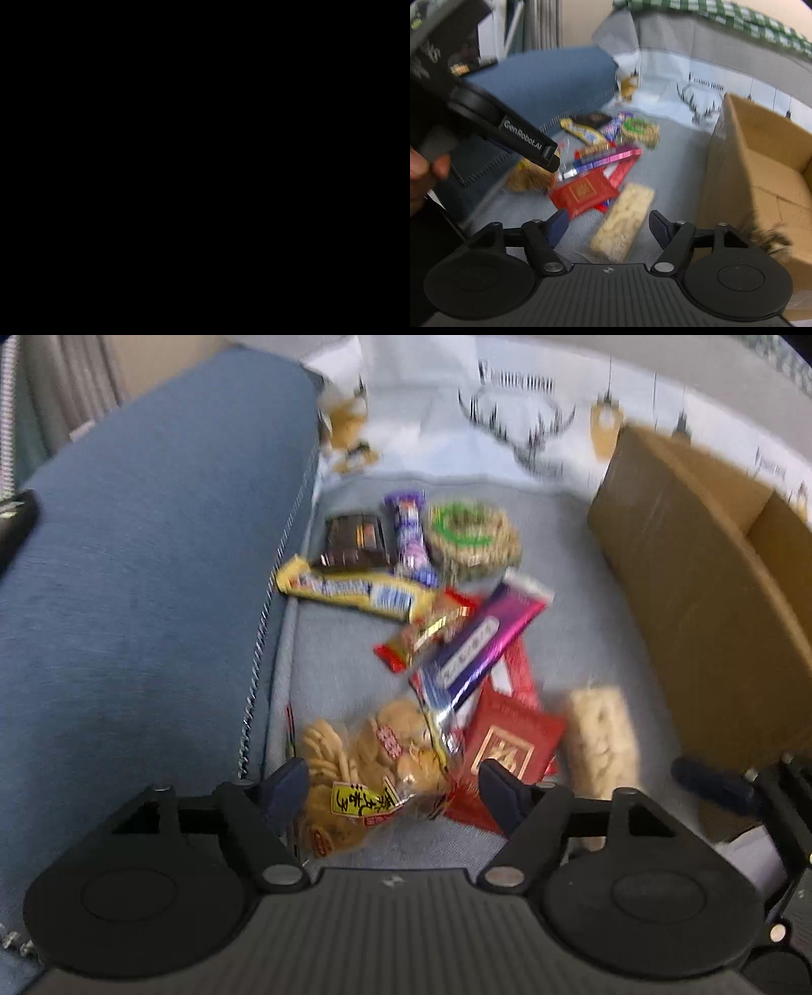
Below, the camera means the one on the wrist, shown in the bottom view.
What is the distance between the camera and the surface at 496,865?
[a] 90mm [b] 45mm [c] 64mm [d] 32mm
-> c
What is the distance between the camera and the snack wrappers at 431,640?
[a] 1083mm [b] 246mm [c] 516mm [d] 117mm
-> b
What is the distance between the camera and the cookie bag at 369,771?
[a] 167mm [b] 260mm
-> a
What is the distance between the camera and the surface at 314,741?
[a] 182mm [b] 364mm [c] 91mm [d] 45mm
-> a
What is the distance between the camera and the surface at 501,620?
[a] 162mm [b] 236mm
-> b
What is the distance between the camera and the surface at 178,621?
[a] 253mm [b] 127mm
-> b
